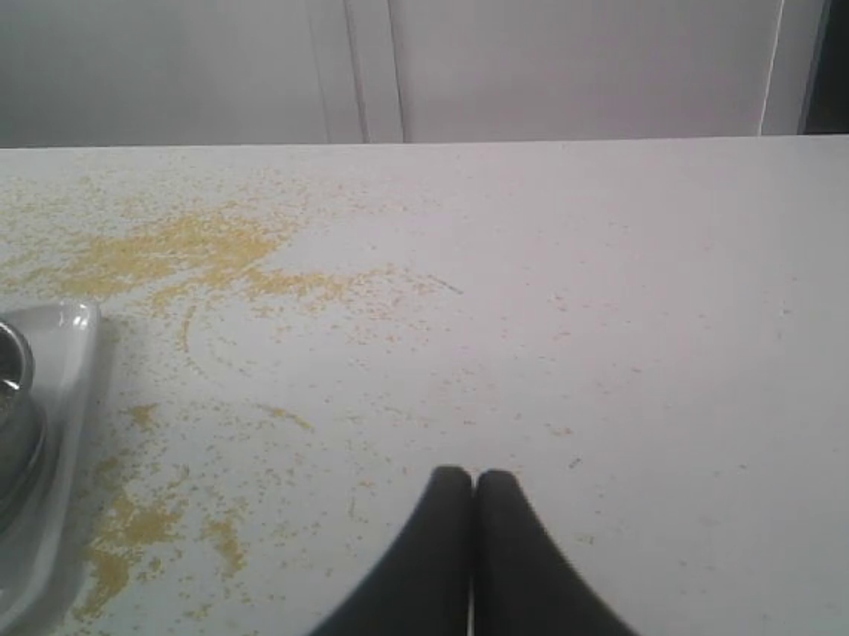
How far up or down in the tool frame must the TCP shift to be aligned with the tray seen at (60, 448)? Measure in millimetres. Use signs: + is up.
-122
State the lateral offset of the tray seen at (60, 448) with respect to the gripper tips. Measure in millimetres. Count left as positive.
211
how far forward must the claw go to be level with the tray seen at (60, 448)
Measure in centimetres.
23.8
